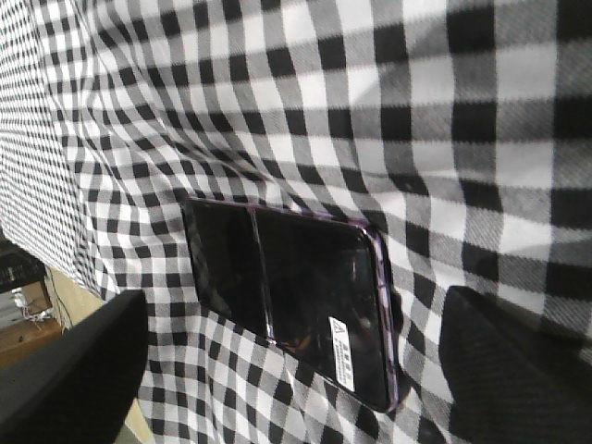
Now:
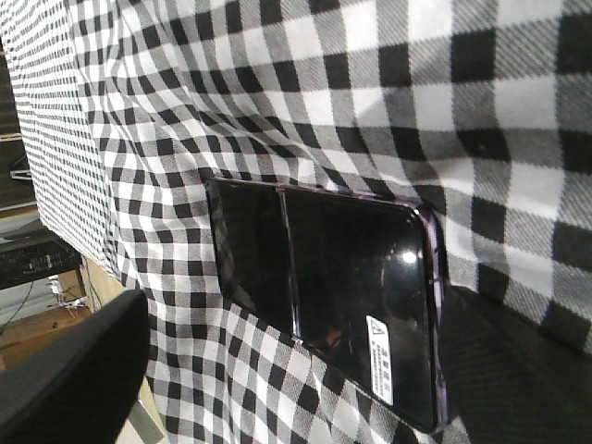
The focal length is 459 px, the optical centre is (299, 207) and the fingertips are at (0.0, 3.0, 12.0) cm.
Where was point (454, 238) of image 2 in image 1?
[395, 252]
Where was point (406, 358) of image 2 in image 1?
[363, 351]
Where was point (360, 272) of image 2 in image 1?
[322, 281]
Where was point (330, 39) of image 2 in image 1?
[289, 98]
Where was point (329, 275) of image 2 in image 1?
[296, 283]
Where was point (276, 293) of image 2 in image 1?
[250, 299]
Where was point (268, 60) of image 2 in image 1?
[238, 109]
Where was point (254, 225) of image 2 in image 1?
[227, 239]
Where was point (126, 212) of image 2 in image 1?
[104, 230]
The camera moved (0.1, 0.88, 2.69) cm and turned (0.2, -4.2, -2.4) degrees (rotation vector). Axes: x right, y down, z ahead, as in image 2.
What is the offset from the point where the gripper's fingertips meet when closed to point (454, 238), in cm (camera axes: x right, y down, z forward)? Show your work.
Same point in image 1: (395, 252)
Lens distortion: small
Without the rotation = (395, 252) rotated by (-0.2, 4.2, 2.4) degrees = (429, 259)
Shift in x = 429 - 454 = -25 px
Pixels from centre = 429 - 299 = 130 px
Depth = (focal length · move right - pixels from centre · move ahead) / shift = (459 · 0.1 - 130 · 2.69) / (-25) = (45.9 - 349.7) / (-25) = -303.8 / (-25) = 12.2 cm
Right of the camera = (x - centre x) · depth / focal length = (454 - 299) · 12.2 / 459 = 4.1 cm
Down from the camera = (y - centre y) · depth / focal length = (238 - 207) · 12.2 / 459 = 0.8 cm
From the fingertips = (right, down, depth) - fingertips = (4.1, 0.8, 12.2) - (0.0, 3.0, 12.0) = (4.1, -2.2, 0.2) cm
If I closed now, would that point be between the fingertips? no
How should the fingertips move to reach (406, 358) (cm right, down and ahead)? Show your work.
Same point in image 1: (363, 351)
Lens distortion: small
Without the rotation = (363, 351) rotated by (-0.2, 4.2, 2.4) degrees = (392, 358)
Shift in x = 392 - 406 = -14 px
Pixels from centre = 392 - 299 = 93 px
Depth = (focal length · move right - pixels from centre · move ahead) / shift = (459 · 0.1 - 93 · 2.69) / (-14) = (45.9 - 250.17) / (-14) = -204.27 / (-14) = 14.6 cm
Right of the camera = (x - centre x) · depth / focal length = (406 - 299) · 14.6 / 459 = 3.4 cm
Down from the camera = (y - centre y) · depth / focal length = (358 - 207) · 14.6 / 459 = 4.8 cm
From the fingertips = (right, down, depth) - fingertips = (3.4, 4.8, 14.6) - (0.0, 3.0, 12.0) = (3.4, 1.8, 2.6) cm
If I closed now, would that point be between the fingertips? no
